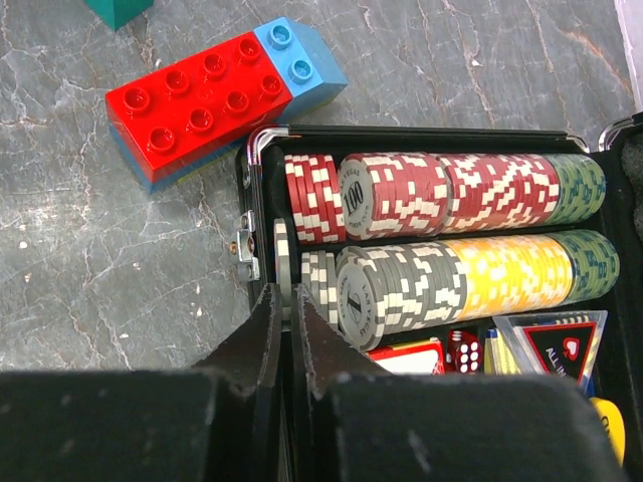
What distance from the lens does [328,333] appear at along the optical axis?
0.10 meters

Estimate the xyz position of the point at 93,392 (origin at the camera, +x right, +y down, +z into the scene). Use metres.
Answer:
(-0.017, 0.012, 0.032)

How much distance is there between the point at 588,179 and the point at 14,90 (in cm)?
28.0

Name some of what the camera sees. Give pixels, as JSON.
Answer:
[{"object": "grey chip", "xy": [280, 263]}]

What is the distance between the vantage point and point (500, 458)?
0.03m

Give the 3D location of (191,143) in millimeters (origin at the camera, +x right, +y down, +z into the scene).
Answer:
(-48, -36, 155)

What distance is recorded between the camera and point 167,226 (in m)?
0.19

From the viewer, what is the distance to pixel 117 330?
179 mm

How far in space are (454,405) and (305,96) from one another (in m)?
0.17

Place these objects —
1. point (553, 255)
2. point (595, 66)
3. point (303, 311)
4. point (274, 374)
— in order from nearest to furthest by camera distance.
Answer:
point (274, 374) → point (303, 311) → point (553, 255) → point (595, 66)

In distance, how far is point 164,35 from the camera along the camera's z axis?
0.671 feet

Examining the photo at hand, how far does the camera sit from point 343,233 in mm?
188

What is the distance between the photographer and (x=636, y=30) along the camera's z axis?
1.132ft

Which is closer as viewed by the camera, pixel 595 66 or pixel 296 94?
pixel 296 94

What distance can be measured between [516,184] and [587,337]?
0.09 m

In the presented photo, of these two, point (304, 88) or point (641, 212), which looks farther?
point (641, 212)

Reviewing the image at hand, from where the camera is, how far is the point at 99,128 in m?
0.19

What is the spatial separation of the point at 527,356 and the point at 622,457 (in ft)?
0.27
